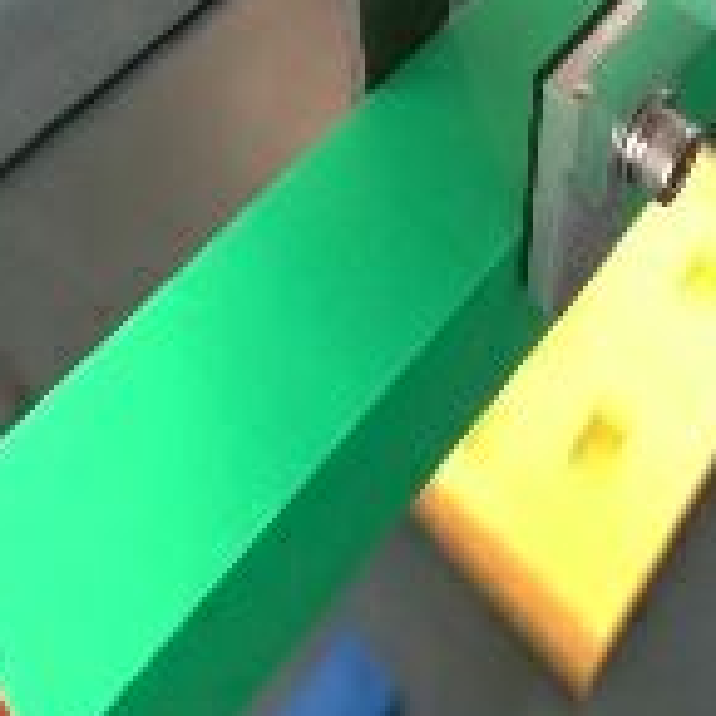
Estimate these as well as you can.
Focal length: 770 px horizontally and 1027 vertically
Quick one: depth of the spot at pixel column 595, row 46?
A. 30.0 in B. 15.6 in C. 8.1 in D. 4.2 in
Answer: D
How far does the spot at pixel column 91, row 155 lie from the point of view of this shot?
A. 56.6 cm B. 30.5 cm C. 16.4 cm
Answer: A
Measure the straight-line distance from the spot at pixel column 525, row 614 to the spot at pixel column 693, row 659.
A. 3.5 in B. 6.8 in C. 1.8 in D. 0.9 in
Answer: A
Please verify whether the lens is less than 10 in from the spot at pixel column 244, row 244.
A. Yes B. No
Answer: A
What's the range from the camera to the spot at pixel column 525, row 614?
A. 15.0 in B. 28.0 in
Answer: A
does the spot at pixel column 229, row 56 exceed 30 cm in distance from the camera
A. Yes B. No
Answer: A
